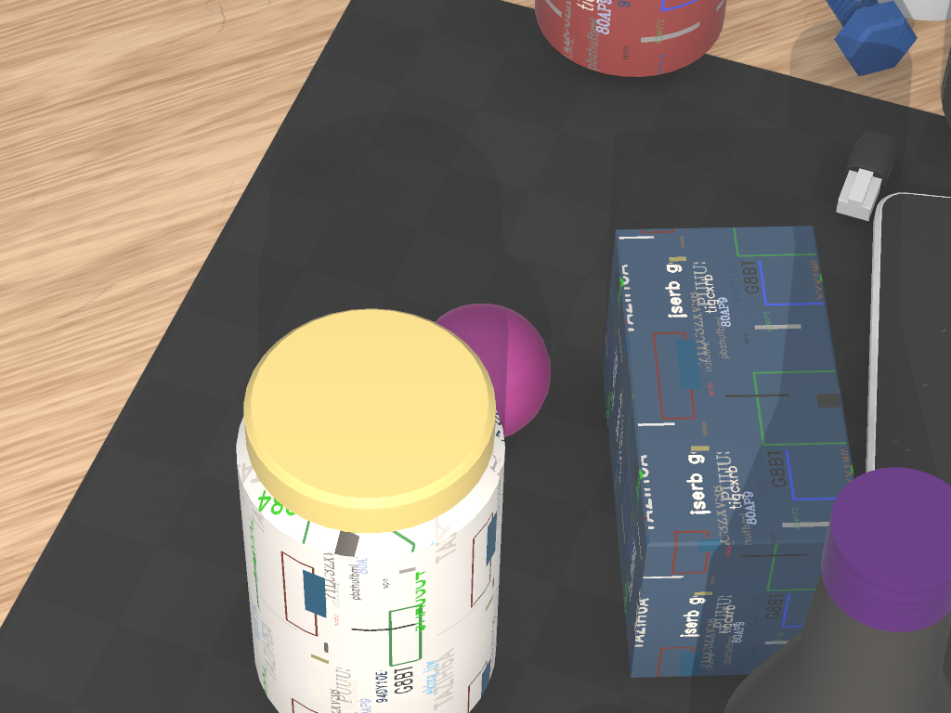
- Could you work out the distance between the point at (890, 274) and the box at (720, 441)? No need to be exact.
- 150 mm
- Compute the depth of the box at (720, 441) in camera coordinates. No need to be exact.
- 749 mm
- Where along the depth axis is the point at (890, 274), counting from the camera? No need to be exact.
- 872 mm
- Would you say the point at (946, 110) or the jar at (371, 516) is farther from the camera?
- The point at (946, 110)
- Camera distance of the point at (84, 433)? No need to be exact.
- 836 mm
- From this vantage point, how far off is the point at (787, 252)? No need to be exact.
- 794 mm
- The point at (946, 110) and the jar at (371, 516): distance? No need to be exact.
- 340 mm
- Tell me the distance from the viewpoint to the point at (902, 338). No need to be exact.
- 855 mm
